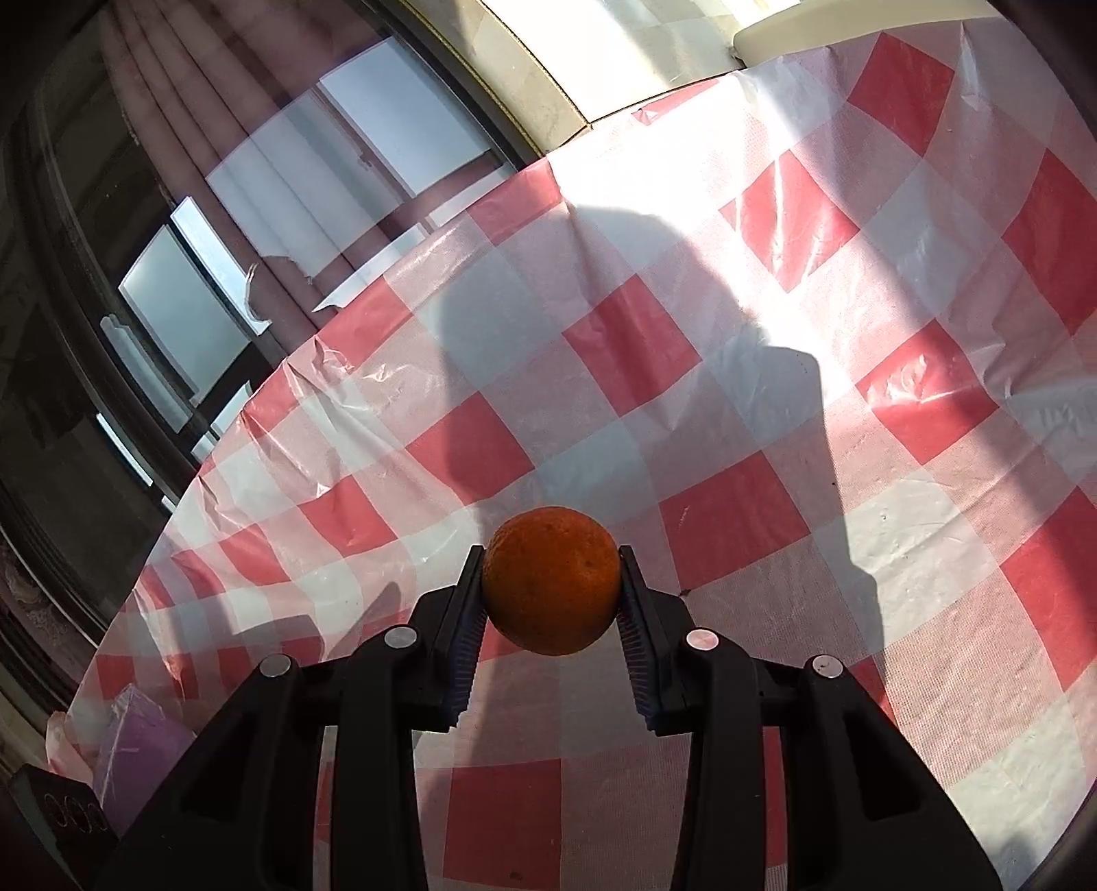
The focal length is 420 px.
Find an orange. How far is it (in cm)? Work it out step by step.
Position in the image: (550, 561)
Opposite edges: (483, 580), (620, 580)
Span in pixels = 620 - 483 = 137 px
True span: about 3.6 cm
Distance = focal length * true span / span in pixels = 420 * 3.6 / 137 = 11.0 cm
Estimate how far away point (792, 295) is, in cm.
16.9
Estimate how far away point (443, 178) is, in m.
0.418
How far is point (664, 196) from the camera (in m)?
0.170
